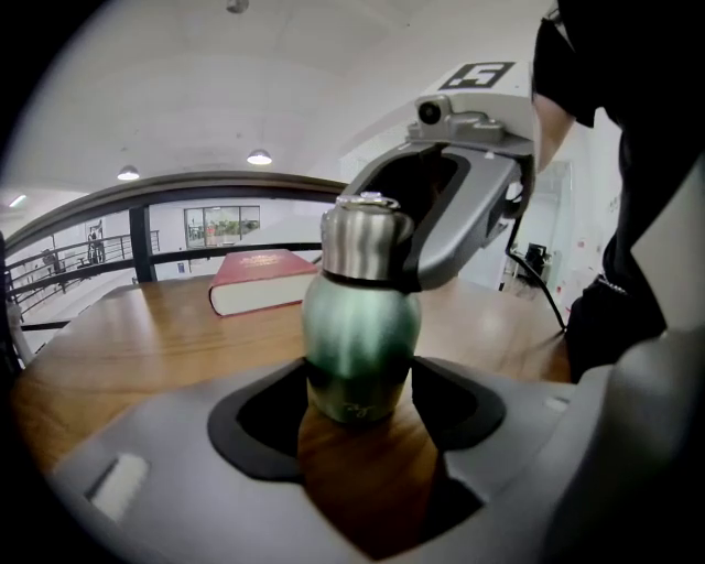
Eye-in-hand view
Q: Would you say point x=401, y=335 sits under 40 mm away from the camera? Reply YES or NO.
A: NO
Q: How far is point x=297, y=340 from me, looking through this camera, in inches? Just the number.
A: 7
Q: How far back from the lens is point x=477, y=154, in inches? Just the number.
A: 3
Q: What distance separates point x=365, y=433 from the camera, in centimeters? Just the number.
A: 8
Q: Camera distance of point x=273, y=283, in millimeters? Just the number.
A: 226
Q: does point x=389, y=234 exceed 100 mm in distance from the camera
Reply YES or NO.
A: NO
